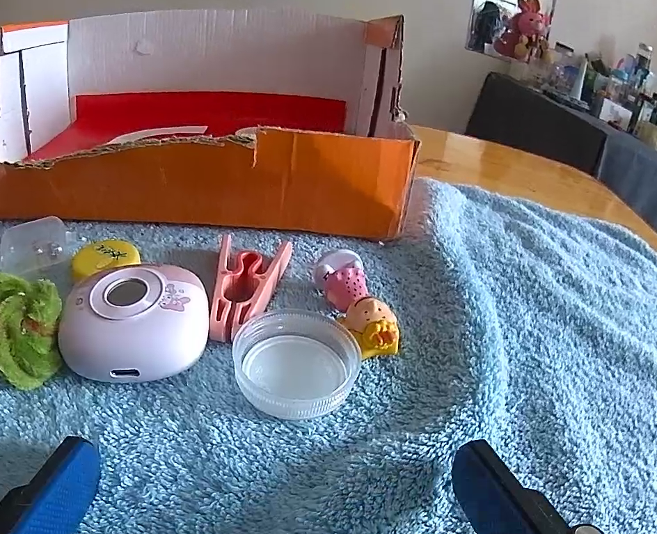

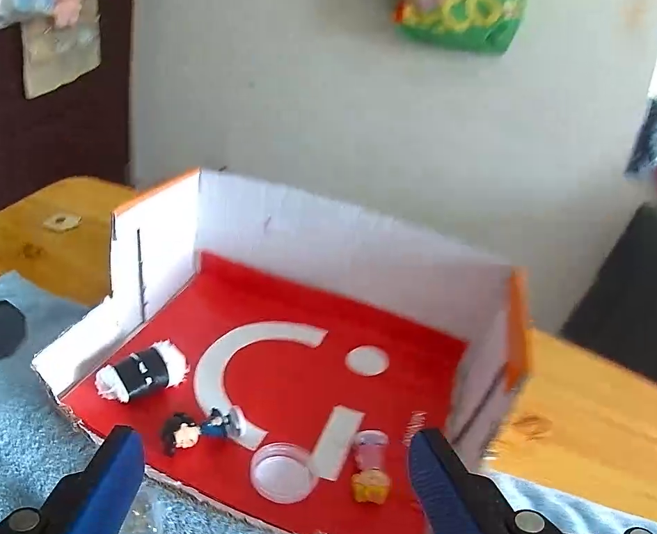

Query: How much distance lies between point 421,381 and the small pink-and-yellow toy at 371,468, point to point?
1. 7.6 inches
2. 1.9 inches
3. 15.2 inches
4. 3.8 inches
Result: 4
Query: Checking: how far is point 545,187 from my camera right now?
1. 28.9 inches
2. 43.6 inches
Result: 2
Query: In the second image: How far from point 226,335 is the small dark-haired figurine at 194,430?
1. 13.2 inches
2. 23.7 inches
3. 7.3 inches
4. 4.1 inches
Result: 4
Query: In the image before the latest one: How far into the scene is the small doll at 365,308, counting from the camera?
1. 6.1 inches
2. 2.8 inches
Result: 1
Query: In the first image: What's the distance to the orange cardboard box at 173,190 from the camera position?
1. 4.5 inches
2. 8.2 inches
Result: 2
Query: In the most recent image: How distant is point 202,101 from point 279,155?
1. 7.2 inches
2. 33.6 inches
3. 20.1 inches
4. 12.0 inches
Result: 4
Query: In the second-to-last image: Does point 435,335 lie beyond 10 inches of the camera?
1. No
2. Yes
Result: 1
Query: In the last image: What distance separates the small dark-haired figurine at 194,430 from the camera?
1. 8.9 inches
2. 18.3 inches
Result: 1
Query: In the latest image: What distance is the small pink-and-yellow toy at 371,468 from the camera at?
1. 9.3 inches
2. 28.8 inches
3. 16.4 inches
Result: 1
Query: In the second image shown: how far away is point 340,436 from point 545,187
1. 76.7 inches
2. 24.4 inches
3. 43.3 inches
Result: 3
